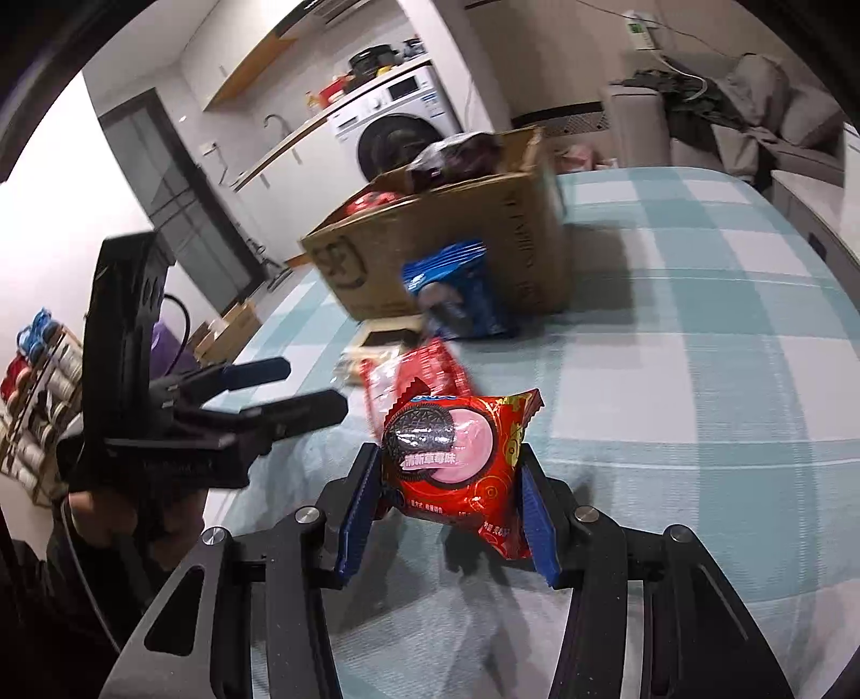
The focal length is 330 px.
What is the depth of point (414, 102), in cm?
126.3
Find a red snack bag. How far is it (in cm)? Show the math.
Location: (449, 450)
Endpoints: (382, 462), (515, 473)
Size in the image = √((515 - 382)² + (473 - 462)²) = 133 px
Real size ≈ 4.5 cm
Depth = focal length · real size / size in the image = 330 · 4.5 / 133 = 11.2 cm
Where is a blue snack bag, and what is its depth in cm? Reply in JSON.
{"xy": [452, 292], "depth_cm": 21.4}
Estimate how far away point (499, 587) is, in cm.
12.8
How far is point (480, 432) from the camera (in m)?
0.10
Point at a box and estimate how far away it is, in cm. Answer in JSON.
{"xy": [515, 212], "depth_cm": 18.3}
